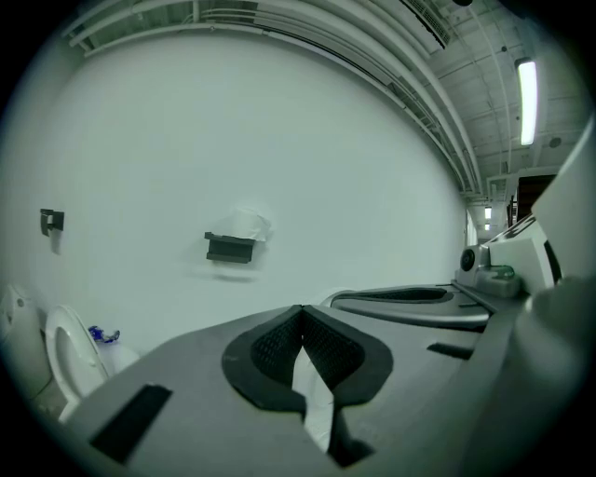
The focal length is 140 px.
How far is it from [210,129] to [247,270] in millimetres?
624

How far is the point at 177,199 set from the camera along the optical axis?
0.430 meters

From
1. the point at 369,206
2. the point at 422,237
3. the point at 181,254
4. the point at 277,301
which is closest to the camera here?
the point at 181,254

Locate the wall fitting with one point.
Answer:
[52,219]

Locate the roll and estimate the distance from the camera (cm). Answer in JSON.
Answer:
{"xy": [247, 224], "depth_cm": 45.0}

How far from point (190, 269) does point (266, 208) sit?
1.290 feet

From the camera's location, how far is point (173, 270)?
0.436 m

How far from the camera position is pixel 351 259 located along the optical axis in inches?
28.44

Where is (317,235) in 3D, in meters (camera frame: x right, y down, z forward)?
(0.084, -0.012, 0.643)

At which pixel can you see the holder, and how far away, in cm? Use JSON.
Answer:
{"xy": [229, 247], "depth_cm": 51.0}

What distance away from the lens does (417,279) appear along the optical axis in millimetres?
1052

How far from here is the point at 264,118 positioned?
20.76 inches

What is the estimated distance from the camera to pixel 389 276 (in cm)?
86.5

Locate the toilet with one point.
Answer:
[64, 359]

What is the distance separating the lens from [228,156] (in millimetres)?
489

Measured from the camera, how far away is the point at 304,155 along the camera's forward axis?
605mm

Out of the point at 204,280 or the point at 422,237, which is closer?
the point at 204,280

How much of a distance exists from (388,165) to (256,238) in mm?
984

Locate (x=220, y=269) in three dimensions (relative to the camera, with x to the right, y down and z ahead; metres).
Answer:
(-0.310, 0.126, 0.506)

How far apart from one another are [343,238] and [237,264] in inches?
19.94

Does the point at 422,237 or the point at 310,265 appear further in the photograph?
the point at 422,237
